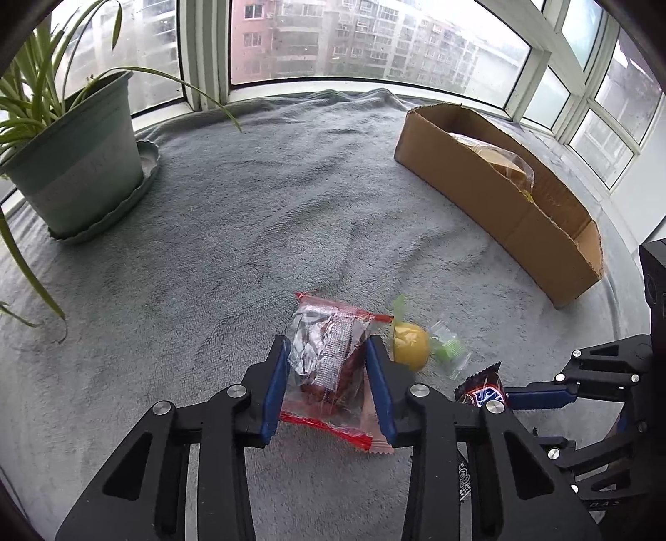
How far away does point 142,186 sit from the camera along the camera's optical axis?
0.172 meters

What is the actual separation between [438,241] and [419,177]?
0.088m

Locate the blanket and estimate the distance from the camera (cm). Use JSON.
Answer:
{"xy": [250, 208], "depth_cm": 18.9}

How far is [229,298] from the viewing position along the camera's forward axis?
0.149 metres

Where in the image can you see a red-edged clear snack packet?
(329,366)

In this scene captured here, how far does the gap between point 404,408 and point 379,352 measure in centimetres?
3.2

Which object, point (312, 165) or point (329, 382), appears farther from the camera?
point (312, 165)

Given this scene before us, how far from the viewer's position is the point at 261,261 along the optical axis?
166 mm

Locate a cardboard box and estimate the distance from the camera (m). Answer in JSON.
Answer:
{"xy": [500, 200], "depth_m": 0.183}

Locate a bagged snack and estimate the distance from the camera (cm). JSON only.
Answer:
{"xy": [504, 162], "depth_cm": 20.9}

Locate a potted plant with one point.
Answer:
[79,158]

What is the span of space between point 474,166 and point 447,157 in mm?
28

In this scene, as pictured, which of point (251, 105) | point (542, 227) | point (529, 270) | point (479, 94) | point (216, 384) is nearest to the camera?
point (216, 384)

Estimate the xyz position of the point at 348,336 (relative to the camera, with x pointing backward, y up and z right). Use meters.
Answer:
(-0.111, -0.026, 0.009)

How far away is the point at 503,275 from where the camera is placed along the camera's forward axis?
191 millimetres

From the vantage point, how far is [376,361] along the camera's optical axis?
0.095m

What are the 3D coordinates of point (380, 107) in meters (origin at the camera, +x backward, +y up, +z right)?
(-0.349, 0.279, 0.086)

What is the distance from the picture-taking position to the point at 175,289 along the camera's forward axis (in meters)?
0.146

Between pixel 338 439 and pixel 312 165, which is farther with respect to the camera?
pixel 312 165

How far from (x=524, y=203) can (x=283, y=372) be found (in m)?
0.220

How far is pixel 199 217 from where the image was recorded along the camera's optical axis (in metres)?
0.178

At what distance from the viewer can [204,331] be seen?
0.135 m
